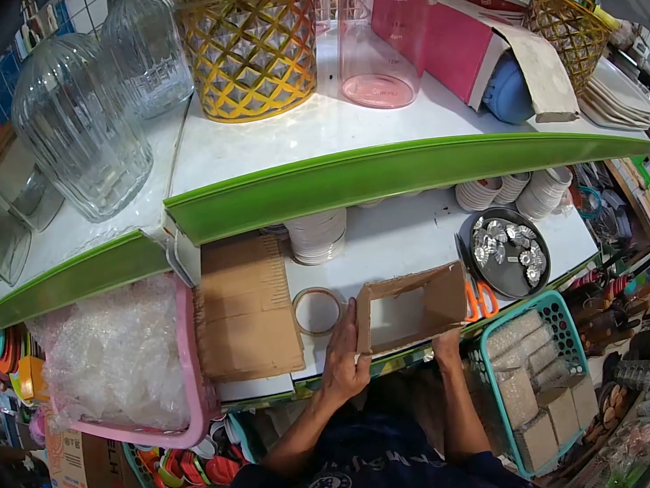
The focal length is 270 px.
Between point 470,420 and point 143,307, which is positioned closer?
point 470,420

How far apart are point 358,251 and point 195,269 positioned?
1.272 feet

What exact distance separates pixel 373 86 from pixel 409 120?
4.9 cm

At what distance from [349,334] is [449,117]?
0.268 m

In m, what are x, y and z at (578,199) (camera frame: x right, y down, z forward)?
(1.179, -0.209, 0.824)

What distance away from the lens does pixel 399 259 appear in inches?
19.90

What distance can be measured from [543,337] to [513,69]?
730 mm

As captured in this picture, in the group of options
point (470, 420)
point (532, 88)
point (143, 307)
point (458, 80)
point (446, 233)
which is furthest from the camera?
point (446, 233)

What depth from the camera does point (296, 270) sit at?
50.4cm

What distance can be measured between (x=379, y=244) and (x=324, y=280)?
0.131 meters

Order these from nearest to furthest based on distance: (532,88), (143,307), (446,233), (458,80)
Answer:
(532,88) → (458,80) → (143,307) → (446,233)

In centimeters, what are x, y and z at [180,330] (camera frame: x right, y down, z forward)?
(-19.7, 11.5, 31.2)

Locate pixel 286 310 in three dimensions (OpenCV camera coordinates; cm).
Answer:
(-5.6, 9.7, 38.2)

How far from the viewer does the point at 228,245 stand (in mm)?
458

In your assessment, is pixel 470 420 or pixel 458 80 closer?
pixel 458 80

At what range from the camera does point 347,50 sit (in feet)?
0.764

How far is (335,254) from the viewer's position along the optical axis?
0.513m

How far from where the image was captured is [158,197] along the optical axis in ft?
0.474

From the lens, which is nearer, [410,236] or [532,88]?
[532,88]

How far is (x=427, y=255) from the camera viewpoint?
0.504 meters

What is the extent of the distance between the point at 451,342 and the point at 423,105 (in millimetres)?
340

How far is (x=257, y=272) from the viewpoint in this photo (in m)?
0.417

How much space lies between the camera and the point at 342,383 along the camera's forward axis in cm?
35.3
